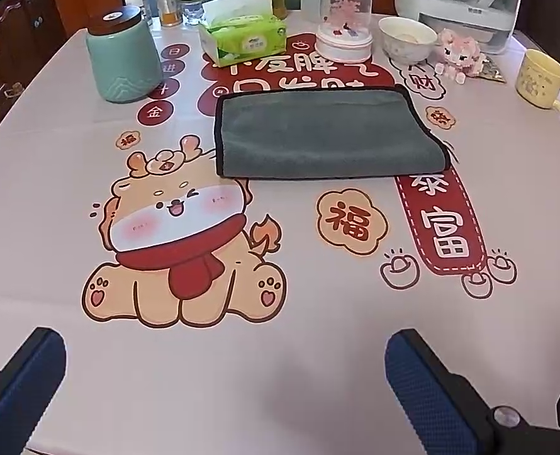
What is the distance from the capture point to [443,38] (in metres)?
0.60

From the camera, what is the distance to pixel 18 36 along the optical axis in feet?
4.66

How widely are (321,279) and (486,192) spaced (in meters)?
0.27

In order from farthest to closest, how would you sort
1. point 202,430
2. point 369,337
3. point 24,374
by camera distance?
point 369,337
point 202,430
point 24,374

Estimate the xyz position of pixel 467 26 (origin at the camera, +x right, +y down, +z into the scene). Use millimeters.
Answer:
(409, -410, 663)

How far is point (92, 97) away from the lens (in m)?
0.59

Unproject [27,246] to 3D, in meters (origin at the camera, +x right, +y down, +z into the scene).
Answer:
(-0.305, 0.024, 0.399)

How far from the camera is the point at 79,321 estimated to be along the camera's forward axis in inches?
13.69

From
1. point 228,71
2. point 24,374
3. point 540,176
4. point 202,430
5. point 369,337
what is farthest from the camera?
point 228,71

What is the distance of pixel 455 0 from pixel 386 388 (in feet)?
2.33

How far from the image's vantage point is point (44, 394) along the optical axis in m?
0.08

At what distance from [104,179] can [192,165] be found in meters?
0.12

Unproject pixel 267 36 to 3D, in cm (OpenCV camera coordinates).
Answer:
(-1.3, -33.1, 61.8)

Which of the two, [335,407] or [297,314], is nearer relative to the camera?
[335,407]

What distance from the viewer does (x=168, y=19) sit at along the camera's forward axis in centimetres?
74.2

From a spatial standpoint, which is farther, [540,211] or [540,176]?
[540,176]

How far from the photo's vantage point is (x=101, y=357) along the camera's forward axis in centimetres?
32.9

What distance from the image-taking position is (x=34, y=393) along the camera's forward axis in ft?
0.26

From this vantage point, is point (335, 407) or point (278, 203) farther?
point (278, 203)

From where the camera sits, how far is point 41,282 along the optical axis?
0.37 metres

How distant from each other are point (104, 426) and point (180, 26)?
2.545 feet

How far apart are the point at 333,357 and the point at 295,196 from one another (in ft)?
0.64

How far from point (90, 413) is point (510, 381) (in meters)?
0.41
